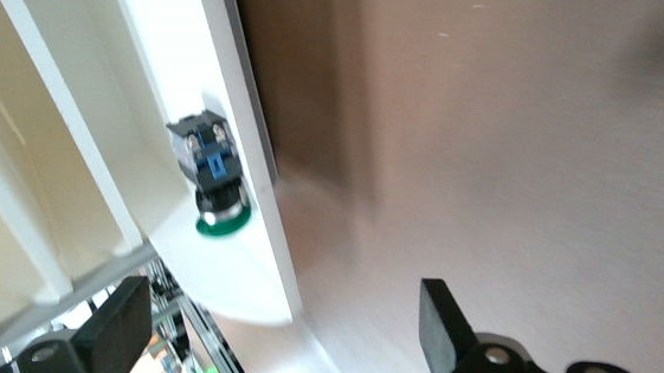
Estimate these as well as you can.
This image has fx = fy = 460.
[request] Need to align with the drawer at (x=245, y=127): what's my horizontal and vertical correction? Round it.
[reply] left by 1 in / up by 2 in
[request] I need the approach-axis distance from the fingertips to the drawer at (x=245, y=127). Round it.
[reply] about 4 in
